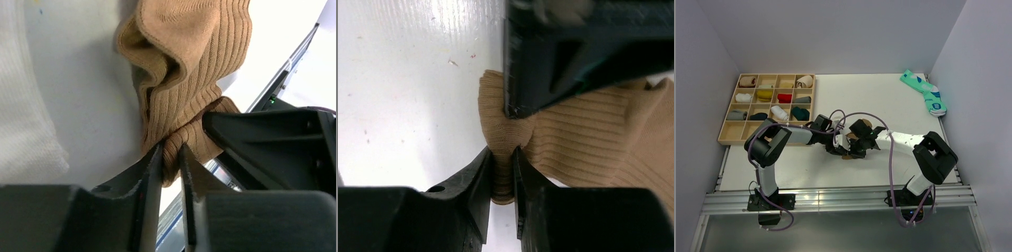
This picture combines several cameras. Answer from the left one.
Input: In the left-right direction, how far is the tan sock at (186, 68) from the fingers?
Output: right by 9 millimetres
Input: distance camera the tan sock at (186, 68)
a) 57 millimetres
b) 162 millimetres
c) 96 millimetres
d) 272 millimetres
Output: c
